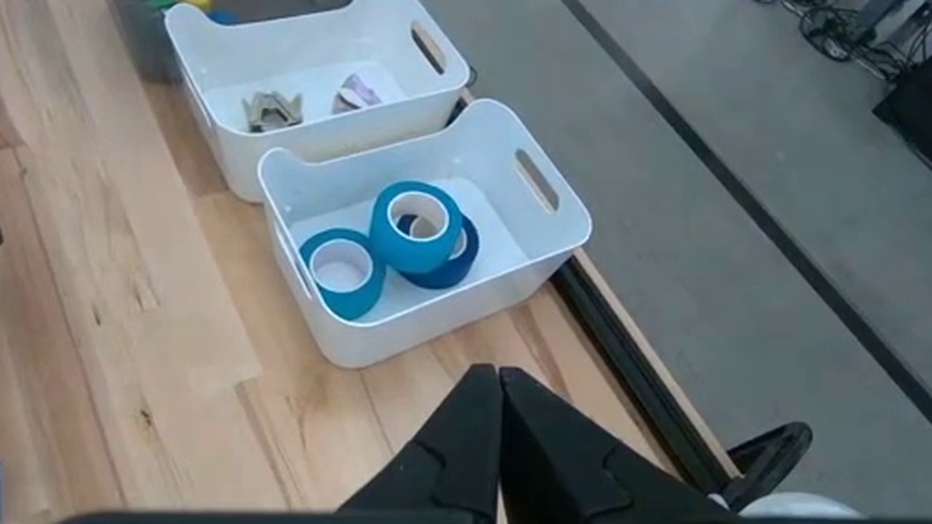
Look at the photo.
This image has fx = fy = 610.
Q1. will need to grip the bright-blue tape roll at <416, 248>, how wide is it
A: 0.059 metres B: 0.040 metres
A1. A

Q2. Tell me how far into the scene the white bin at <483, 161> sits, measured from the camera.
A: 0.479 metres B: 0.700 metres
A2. A

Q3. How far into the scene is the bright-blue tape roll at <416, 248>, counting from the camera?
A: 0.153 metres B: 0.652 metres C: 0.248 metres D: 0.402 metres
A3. D

